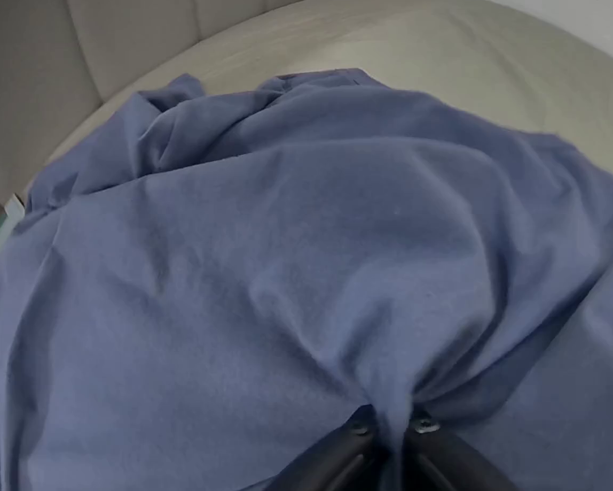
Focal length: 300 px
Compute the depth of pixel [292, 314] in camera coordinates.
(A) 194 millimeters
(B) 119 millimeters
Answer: B
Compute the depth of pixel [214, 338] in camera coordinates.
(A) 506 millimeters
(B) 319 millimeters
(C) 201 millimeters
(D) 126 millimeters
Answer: D
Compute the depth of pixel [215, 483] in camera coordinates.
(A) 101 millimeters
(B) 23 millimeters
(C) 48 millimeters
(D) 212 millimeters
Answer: A
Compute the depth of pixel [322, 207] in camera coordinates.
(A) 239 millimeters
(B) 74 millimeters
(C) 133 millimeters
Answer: C
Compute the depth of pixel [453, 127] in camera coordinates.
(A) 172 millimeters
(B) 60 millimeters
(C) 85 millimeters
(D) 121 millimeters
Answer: A
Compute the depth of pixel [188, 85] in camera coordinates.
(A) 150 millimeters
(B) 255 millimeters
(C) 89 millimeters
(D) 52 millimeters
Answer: B
